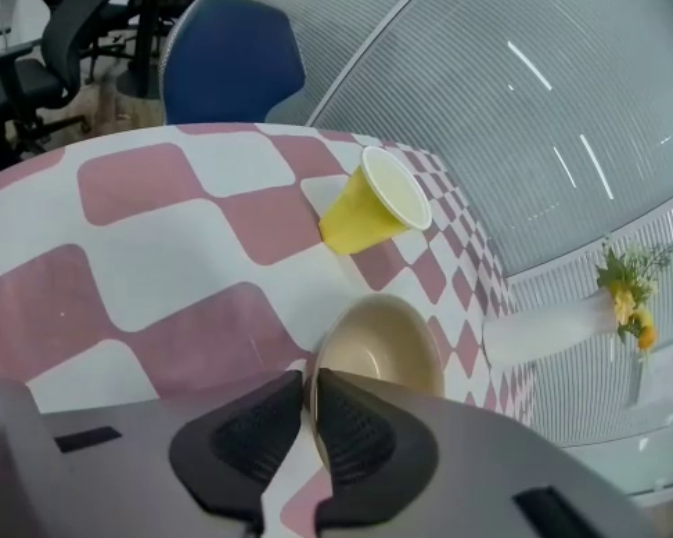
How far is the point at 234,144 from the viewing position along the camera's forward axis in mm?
174

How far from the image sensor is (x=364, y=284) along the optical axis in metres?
0.218

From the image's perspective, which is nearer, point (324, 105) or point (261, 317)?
point (261, 317)

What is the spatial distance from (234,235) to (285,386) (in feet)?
0.366

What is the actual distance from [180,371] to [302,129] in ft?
0.986

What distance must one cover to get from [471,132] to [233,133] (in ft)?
2.856

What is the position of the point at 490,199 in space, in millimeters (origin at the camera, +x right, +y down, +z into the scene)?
(599, -260, 716)

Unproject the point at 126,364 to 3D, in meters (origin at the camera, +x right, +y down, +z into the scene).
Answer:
(-0.113, 0.054, 0.077)

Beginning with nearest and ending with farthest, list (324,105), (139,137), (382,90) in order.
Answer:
(139,137) → (382,90) → (324,105)

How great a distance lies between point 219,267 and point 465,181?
923 mm

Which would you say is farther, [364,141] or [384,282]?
[364,141]

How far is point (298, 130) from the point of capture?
0.808ft

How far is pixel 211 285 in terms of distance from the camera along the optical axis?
123 millimetres

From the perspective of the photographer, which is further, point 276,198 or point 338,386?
point 276,198

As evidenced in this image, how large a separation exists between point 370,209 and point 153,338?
0.169 m

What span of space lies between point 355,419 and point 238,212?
6.21 inches

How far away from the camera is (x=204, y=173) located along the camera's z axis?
5.68 inches

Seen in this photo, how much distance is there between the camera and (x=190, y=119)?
1.626 feet

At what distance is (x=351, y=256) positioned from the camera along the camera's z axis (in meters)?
0.218

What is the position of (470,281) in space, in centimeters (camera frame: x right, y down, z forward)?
(29.9, 2.8, 44.2)

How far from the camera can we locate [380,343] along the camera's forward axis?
6.42 inches

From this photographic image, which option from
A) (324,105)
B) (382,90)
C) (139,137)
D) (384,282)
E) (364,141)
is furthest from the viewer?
(324,105)

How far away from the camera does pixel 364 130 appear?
90.4cm
